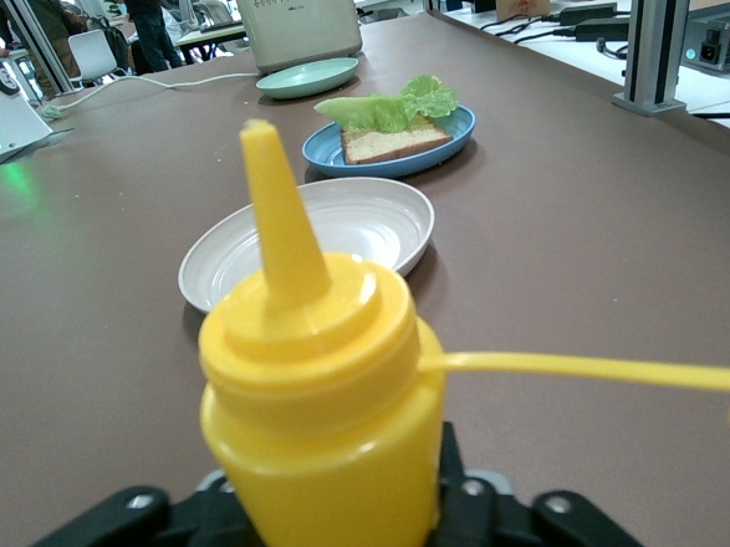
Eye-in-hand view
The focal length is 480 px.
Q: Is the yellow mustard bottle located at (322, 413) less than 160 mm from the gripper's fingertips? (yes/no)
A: Yes.
